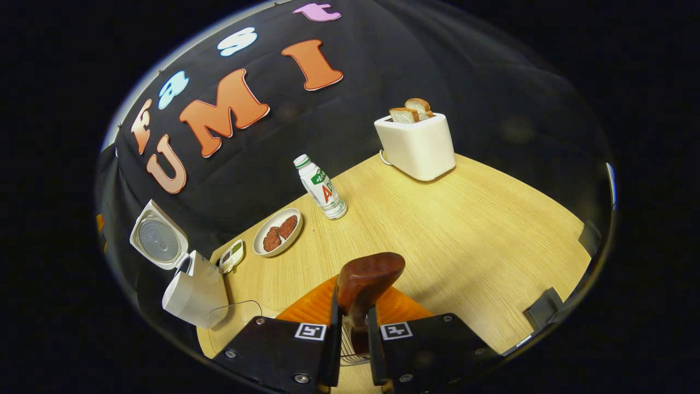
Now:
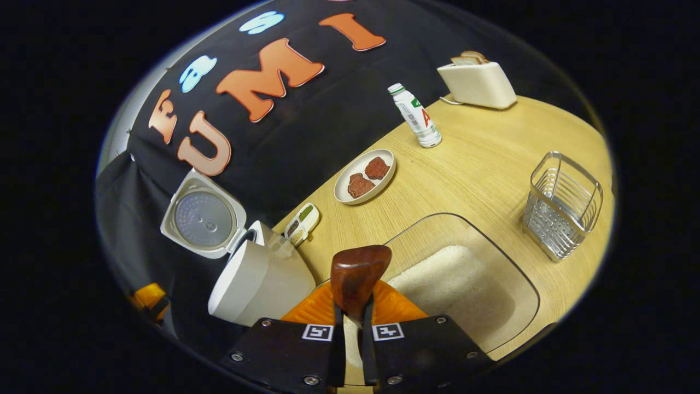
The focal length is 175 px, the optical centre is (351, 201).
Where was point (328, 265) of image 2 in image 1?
[237, 298]
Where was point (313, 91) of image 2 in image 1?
[256, 134]
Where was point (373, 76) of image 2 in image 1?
[314, 123]
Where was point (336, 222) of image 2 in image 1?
[250, 266]
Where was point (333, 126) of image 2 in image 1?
[269, 172]
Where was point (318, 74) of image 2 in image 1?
[263, 116]
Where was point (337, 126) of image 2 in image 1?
[272, 172]
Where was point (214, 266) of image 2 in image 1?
[165, 275]
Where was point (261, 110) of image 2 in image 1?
[210, 147]
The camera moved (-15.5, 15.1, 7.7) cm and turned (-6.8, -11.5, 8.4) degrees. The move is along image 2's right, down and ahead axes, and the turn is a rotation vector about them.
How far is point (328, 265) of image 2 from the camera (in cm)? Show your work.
Match in image 1: (237, 298)
Lens distortion: too large to triangulate
Depth by eye ≈ 37.6 cm
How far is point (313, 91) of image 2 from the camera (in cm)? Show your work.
Match in image 1: (256, 134)
Lens distortion: too large to triangulate
Depth by eye ≈ 51.6 cm
